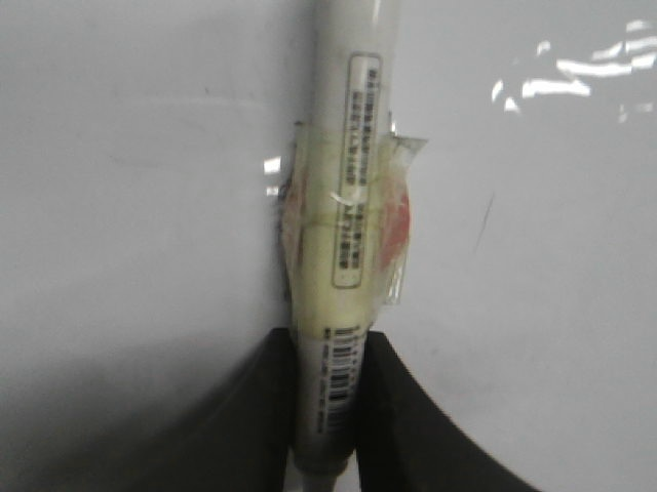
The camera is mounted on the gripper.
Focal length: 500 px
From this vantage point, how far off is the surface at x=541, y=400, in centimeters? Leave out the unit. 14.5
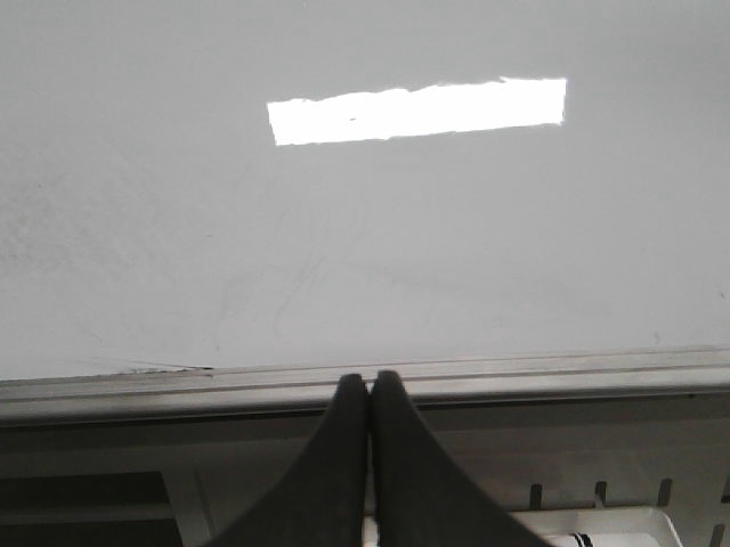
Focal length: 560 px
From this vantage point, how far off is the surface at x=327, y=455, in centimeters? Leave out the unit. 8.1
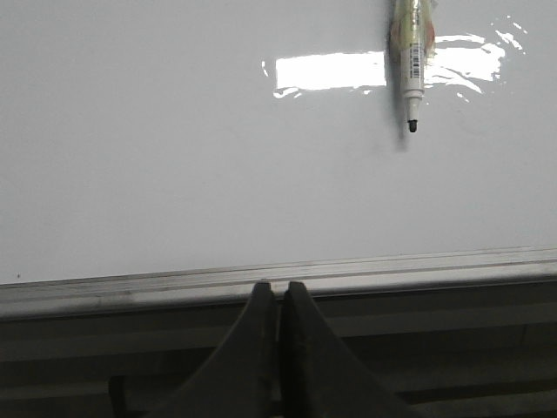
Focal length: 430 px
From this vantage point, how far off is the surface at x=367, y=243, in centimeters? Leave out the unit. 27.5
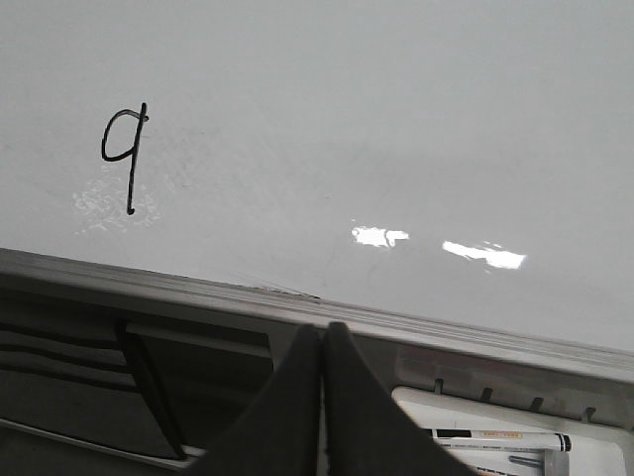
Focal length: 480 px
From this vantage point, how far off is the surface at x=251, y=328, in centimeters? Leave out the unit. 35.9
